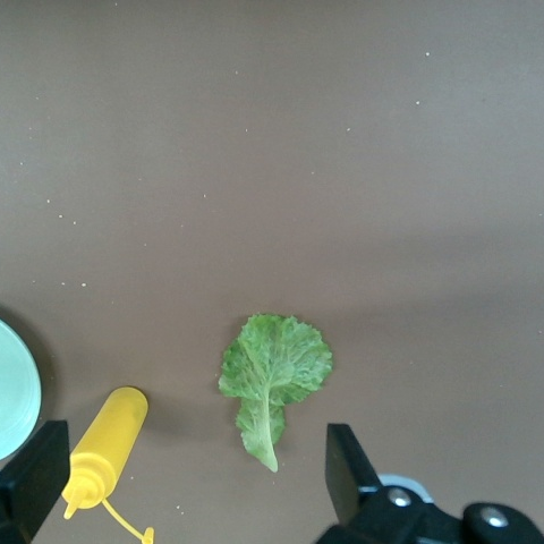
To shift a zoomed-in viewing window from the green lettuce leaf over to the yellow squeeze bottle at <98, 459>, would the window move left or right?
left
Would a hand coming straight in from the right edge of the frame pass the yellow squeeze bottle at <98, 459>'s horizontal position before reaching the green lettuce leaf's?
no
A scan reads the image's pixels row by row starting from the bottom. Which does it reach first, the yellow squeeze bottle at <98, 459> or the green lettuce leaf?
the yellow squeeze bottle
